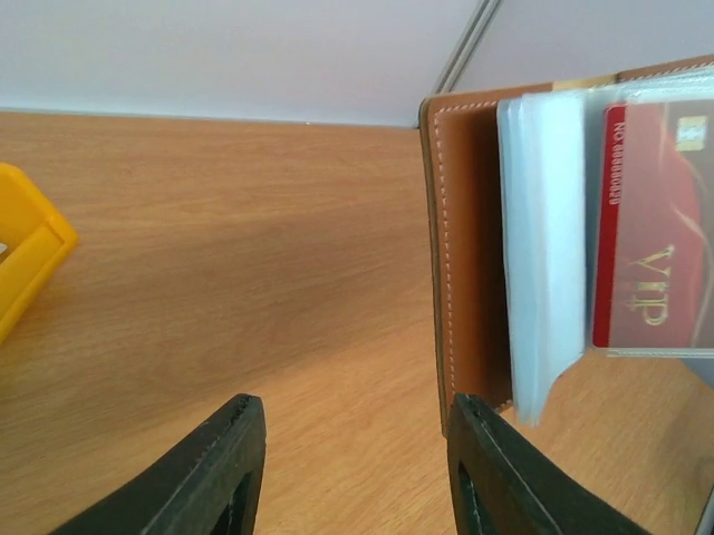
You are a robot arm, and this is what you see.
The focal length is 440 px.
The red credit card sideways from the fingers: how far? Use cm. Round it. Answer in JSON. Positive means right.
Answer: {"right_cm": 10}
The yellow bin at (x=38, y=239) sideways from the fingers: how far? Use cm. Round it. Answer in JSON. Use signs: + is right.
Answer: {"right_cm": -23}
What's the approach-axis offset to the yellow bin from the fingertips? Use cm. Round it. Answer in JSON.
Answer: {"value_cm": 22}
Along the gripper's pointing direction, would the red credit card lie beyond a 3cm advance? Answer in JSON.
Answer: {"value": true}
